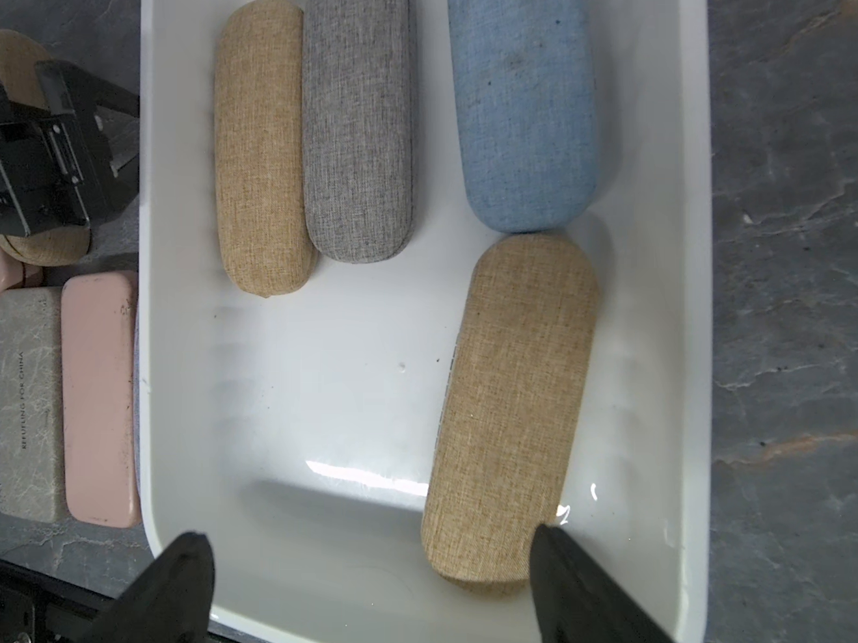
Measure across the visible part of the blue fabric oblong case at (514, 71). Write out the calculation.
Real size ≈ 6.0 cm
Opposite edges: (454, 76), (592, 65)
Size in pixels = √((592 - 454)² + (76 - 65)²) = 138 px
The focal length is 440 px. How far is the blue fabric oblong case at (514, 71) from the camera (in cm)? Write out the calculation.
Depth = focal length × real size / size in pixels = 440 × 6.0 / 138 = 19.1 cm
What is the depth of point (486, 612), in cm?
20.0
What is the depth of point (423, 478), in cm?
24.6
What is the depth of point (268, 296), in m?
0.252
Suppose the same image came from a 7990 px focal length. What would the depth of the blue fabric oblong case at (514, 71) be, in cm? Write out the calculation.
Depth = focal length × real size / size in pixels = 7990 × 6.0 / 138 = 347.4 cm
